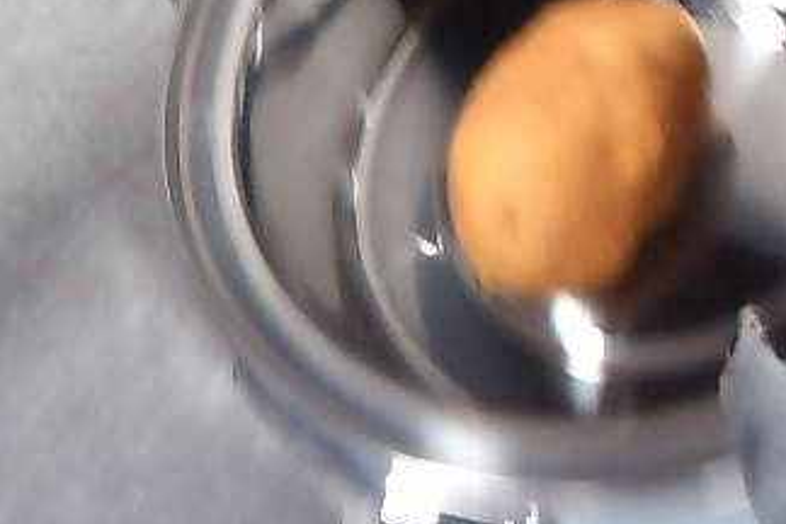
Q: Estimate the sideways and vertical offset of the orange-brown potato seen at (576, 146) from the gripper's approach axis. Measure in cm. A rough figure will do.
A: 6 right, 3 down
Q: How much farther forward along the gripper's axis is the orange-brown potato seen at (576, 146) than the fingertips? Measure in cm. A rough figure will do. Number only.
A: 15
